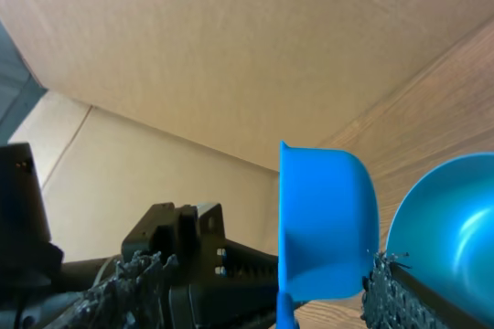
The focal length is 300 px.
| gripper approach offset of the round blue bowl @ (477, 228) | 15.1 centimetres |
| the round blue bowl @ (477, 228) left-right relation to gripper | Right |
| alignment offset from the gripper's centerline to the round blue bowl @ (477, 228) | Right: 19.1 centimetres / down: 9.6 centimetres |
